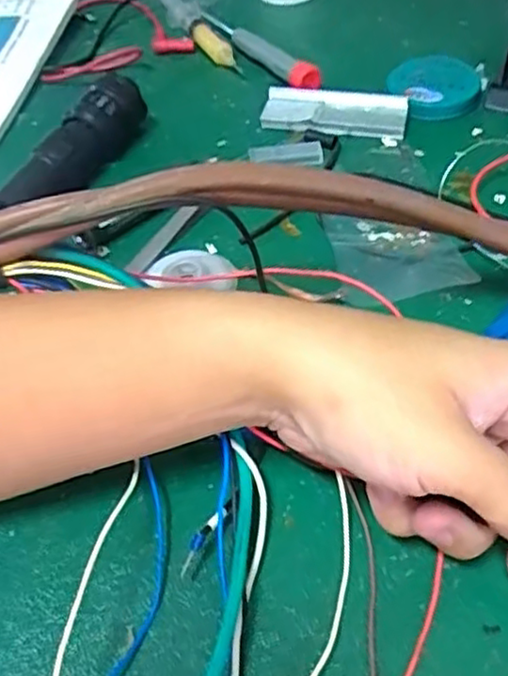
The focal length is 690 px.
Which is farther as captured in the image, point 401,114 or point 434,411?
point 401,114

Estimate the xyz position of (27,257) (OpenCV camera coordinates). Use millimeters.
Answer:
(-91, -32, 289)

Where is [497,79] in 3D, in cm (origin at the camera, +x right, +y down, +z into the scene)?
(16.9, -17.9, 48.3)

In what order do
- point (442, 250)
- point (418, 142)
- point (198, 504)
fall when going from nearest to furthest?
point (198, 504), point (442, 250), point (418, 142)

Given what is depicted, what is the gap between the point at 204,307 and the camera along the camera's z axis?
9.56 inches

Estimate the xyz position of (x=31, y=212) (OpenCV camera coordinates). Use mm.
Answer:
(-87, -49, 284)

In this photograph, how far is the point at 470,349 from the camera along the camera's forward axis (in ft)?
0.734

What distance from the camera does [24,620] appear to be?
0.271 meters

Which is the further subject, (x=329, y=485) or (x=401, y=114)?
(x=401, y=114)

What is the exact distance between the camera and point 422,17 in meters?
0.580

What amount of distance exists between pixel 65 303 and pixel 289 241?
17.2 cm

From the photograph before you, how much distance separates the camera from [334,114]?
18.79 inches

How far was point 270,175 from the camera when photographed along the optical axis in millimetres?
285

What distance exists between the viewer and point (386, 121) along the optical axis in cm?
46.4

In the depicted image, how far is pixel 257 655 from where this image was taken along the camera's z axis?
250 mm

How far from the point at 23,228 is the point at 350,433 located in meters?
0.157

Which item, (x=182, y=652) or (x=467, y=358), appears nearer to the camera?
(x=467, y=358)

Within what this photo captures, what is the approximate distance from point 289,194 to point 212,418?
105 mm

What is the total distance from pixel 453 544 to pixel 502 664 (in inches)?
1.79

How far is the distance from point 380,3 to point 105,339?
1.583 ft

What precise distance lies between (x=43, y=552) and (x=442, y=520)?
6.40 inches

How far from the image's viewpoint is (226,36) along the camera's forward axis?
57.1cm

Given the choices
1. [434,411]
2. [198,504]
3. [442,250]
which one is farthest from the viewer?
[442,250]
